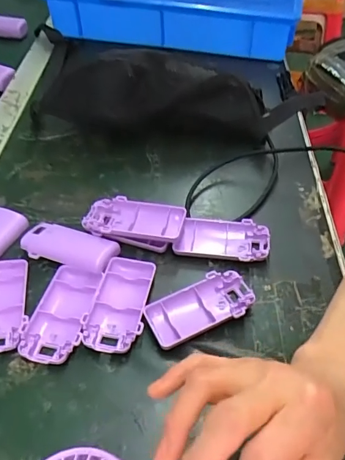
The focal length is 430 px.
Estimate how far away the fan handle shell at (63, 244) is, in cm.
42.7
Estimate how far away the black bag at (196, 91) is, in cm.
54.4
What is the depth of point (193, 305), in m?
0.373
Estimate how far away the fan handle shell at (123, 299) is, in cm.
38.5
